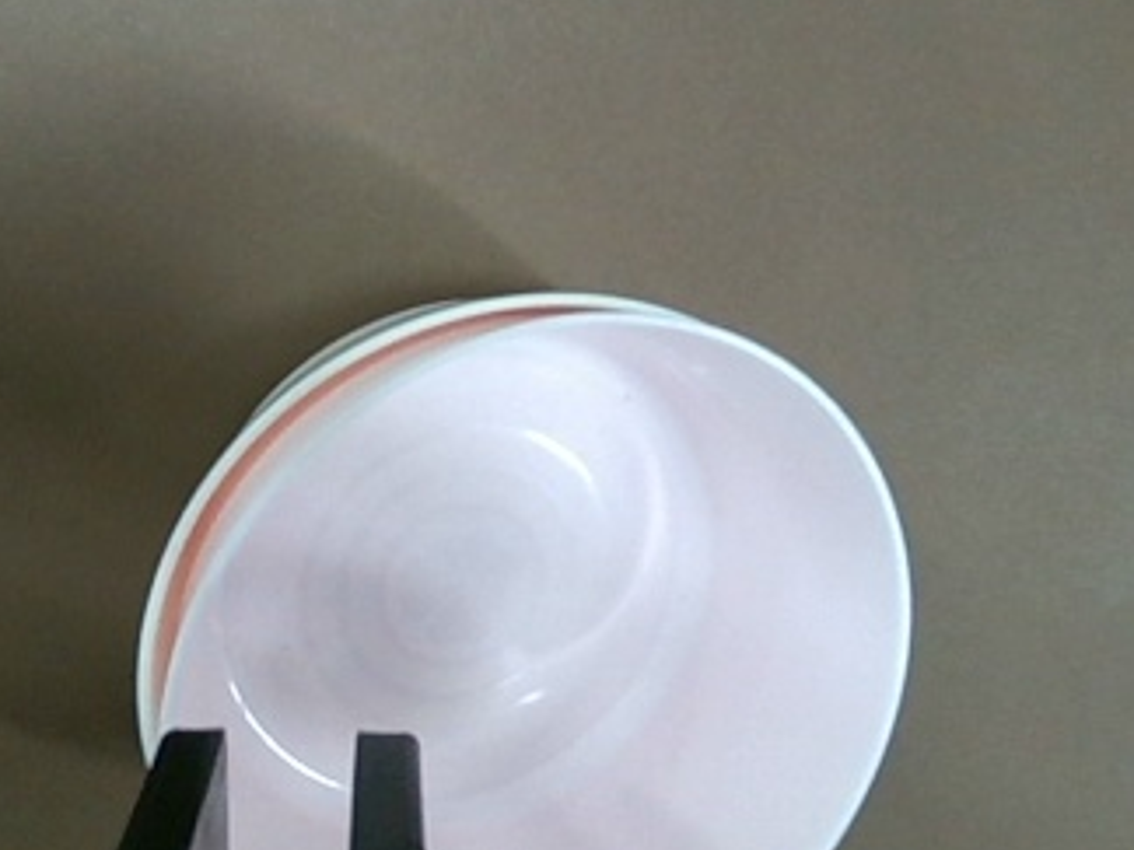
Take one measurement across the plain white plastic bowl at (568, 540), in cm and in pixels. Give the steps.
True span ≈ 11.6 cm
Edge pixels: (141, 730), (904, 549)
Apparent span = sqrt((904 - 141)^2 + (730 - 549)^2) = 784 px
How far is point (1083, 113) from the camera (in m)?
0.248
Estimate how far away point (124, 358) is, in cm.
22.7
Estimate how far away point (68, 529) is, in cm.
23.2
